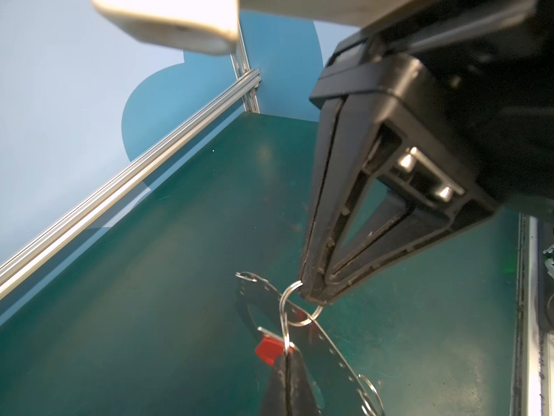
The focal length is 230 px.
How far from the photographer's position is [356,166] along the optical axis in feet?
0.240

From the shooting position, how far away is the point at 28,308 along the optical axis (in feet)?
1.384

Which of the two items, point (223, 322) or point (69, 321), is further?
point (69, 321)

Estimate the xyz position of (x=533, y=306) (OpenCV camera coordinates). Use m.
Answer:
(0.339, 0.121, 0.282)

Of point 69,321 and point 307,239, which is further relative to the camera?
point 69,321

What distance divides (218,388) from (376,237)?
0.299 m

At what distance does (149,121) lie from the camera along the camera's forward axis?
54.6 centimetres

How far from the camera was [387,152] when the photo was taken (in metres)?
0.072

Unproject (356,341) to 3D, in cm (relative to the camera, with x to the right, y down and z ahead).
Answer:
(10.8, 16.7, 29.3)

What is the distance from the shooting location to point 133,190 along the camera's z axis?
1.791 feet

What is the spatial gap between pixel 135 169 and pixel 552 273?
2.373 ft

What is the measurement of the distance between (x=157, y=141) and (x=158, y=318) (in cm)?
37.5

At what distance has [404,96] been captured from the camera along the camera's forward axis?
0.063 meters

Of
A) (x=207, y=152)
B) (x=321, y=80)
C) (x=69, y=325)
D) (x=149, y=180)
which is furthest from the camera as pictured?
(x=207, y=152)

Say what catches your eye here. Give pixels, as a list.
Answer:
- keyring [282, 311]

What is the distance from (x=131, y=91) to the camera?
50.5 cm

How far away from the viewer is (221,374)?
0.969 feet

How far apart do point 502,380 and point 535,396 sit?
0.030m
